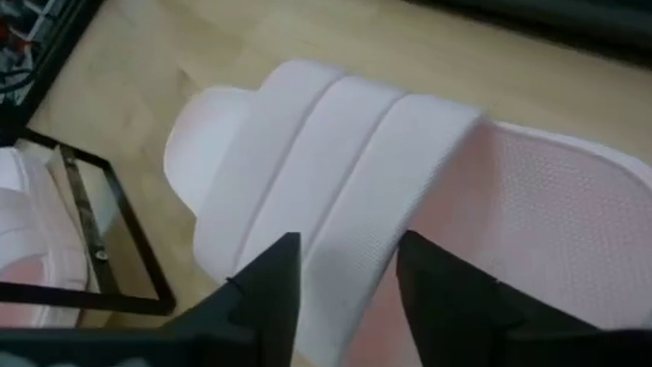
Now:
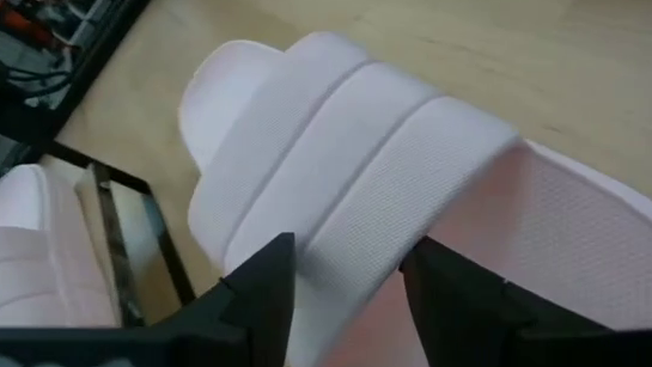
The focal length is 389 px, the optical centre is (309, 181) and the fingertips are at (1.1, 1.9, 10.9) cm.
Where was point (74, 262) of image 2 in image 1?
[51, 215]
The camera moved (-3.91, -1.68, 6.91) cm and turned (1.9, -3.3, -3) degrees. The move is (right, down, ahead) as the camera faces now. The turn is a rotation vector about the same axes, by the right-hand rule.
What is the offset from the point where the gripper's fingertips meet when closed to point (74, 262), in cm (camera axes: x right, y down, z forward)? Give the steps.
Match in image 1: (51, 215)
Lens distortion: small
Corrected for the turn = (51, 215) rotated by (-1.9, 3.3, 3) degrees = (80, 214)
Parallax in y = 214 - 262 = -48 px
Pixels from centre = 214 - 181 = 33 px
Depth = (focal length * move down - pixels from centre * move ahead) / parallax = (389 * (-1.68) - 33 * 6.91) / (-48) = (-653.52 - 228.03) / (-48) = -881.55 / (-48) = 18.4 cm
Right of the camera = (x - centre x) * depth / focal length = (74 - 309) * 18.4 / 389 = -11.1 cm
Down from the camera = (y - centre y) * depth / focal length = (262 - 181) * 18.4 / 389 = 3.8 cm
From the fingertips = (right, down, depth) - fingertips = (-11.1, 3.8, 18.4) - (1.1, 1.9, 10.9) = (-12.2, 1.9, 7.5) cm
If I closed now, would that point be between the fingertips? no
